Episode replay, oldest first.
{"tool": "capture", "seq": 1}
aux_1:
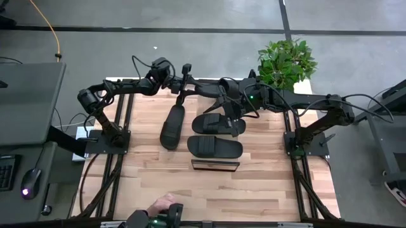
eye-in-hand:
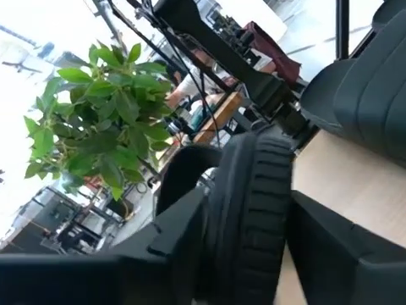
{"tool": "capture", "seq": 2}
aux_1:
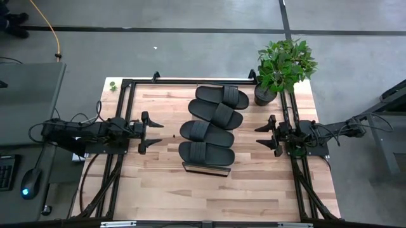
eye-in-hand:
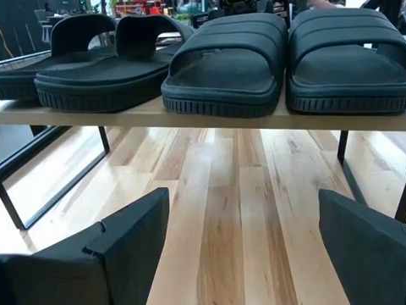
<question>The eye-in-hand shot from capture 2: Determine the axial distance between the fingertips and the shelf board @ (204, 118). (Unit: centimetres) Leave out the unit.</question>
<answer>11.5</answer>
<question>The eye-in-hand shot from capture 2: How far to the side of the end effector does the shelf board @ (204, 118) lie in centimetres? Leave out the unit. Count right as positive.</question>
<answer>-2.5</answer>
